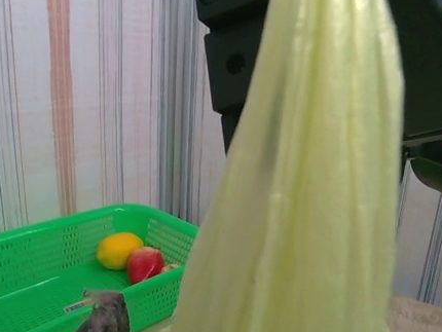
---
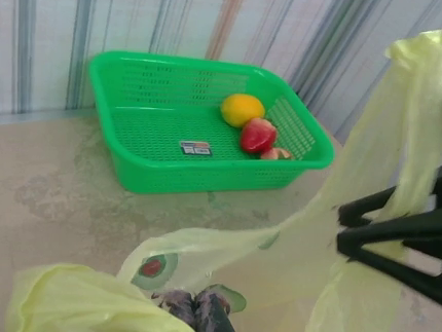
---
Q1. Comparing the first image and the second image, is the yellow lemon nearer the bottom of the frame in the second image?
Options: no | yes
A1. no

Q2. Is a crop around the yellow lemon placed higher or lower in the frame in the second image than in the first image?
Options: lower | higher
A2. higher

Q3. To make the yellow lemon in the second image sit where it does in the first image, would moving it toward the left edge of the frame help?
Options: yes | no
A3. yes

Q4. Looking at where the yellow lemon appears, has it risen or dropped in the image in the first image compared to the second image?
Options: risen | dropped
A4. dropped

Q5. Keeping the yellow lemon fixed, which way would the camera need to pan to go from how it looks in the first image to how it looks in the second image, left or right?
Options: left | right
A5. left

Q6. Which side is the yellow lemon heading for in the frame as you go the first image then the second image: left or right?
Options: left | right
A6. right

